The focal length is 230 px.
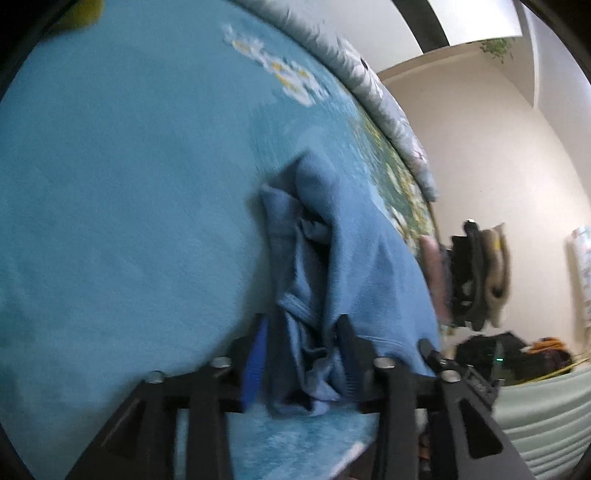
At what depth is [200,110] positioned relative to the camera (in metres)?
0.130

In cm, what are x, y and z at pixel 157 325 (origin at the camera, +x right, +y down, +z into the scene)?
(-6.5, 3.0, 8.7)

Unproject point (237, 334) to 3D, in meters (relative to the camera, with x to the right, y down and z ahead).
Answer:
(-0.035, 0.042, 0.119)

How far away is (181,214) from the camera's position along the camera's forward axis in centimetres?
10.9

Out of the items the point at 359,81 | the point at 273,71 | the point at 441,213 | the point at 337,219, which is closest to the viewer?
the point at 337,219

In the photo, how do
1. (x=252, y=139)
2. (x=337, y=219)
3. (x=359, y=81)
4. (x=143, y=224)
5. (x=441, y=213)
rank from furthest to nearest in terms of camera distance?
(x=441, y=213) → (x=359, y=81) → (x=252, y=139) → (x=337, y=219) → (x=143, y=224)

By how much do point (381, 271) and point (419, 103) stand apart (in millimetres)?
3258

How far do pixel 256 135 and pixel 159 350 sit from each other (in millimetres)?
174

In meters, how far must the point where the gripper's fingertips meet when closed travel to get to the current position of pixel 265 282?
0.033

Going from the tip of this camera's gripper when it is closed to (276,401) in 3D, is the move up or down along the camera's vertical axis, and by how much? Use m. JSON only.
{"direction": "down", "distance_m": 0.052}

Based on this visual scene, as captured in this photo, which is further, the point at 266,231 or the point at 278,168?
the point at 278,168

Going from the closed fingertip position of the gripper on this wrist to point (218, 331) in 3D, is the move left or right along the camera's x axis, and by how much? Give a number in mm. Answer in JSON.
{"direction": "left", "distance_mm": 43}

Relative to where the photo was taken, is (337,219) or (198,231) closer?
(198,231)

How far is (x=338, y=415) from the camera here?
6.43 inches

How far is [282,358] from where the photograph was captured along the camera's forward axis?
128 millimetres

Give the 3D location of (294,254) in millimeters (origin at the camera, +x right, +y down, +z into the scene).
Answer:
(-3, -3, 144)

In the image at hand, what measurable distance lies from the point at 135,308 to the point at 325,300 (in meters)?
0.101

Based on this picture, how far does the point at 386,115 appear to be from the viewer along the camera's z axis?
548mm

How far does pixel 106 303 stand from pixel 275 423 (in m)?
0.119

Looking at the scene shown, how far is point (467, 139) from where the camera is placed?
1.744 m

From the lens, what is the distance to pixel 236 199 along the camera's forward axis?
0.141 m

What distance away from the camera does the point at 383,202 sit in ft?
1.244

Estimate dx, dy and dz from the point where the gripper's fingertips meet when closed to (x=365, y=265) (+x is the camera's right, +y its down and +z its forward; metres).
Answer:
(0.044, -0.031, 0.015)

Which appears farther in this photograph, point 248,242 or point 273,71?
point 273,71

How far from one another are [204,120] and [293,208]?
0.312 ft

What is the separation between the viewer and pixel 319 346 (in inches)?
4.94

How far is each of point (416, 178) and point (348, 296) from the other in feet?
3.057
